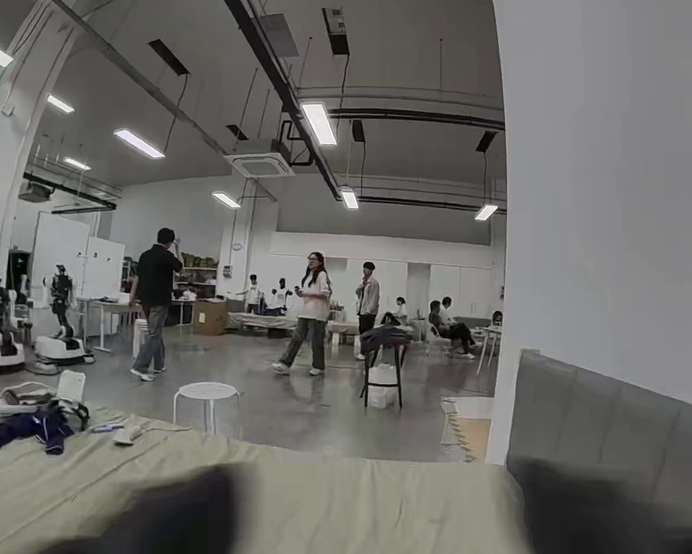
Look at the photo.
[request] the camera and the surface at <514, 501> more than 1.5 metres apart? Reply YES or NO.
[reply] NO
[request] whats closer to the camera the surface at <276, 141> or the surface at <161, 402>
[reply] The surface at <161, 402>
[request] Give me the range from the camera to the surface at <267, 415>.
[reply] ~2.66 metres
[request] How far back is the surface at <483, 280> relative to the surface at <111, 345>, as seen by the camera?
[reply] ~4.03 metres
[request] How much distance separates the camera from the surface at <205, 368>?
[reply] ~4.14 metres
